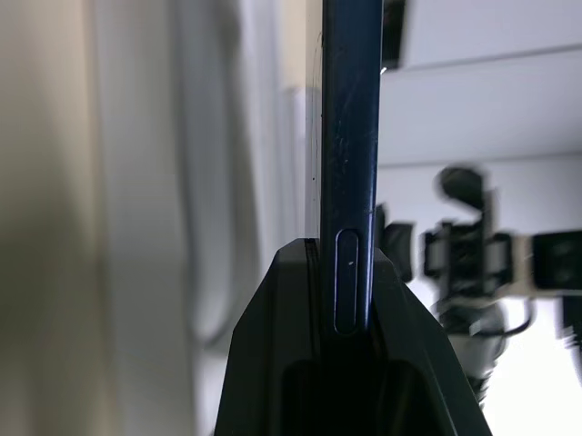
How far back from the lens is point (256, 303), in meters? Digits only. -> 0.070
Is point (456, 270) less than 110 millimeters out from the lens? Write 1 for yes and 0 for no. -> 0
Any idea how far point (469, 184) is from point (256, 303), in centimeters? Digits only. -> 20.9
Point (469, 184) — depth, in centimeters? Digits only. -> 23.4
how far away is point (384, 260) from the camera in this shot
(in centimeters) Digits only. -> 7.9
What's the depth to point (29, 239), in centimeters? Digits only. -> 7.9
